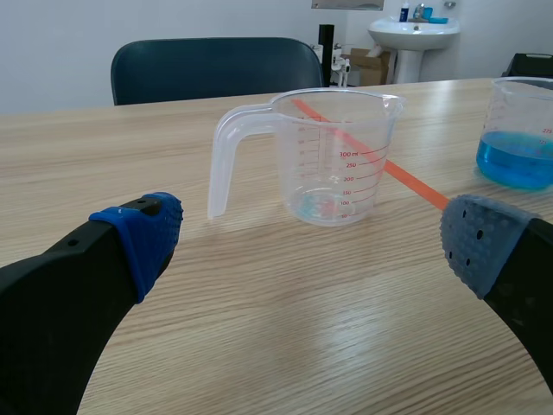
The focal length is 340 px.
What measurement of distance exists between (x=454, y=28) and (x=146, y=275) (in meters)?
2.458

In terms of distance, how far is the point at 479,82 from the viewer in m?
0.741

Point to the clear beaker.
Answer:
(329, 156)

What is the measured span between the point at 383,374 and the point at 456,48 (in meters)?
2.470

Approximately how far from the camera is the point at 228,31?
1617mm

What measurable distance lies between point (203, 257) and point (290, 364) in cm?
10.1

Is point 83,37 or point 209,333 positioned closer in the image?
point 209,333

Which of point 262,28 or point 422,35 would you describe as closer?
point 262,28

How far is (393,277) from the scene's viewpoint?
0.223 metres

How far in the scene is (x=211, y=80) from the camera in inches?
27.30

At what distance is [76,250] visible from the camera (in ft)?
0.239

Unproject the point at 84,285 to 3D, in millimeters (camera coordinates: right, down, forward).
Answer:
(-42, 16, 73)

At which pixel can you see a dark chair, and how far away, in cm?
(216,66), 69.5 cm

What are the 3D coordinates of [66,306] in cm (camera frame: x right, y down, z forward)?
(-4.3, 1.9, 6.8)

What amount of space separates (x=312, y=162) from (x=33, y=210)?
240 mm

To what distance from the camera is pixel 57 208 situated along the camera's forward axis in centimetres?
28.8

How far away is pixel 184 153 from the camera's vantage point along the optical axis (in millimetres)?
391

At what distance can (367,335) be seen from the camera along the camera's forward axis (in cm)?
18.5

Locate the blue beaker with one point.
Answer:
(524, 130)

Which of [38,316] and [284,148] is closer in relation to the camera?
[38,316]
